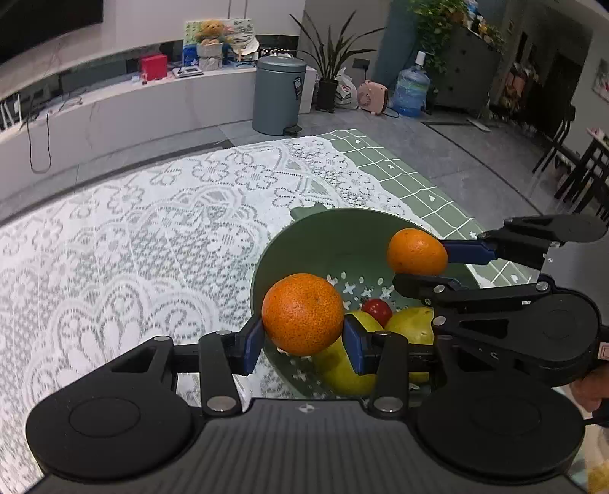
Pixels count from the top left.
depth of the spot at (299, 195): 398 millimeters
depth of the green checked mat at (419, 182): 486 millimeters
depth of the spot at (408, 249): 188 millimeters
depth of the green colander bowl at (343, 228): 268 millimeters
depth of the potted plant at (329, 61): 1520 millimeters
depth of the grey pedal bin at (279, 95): 1240 millimeters
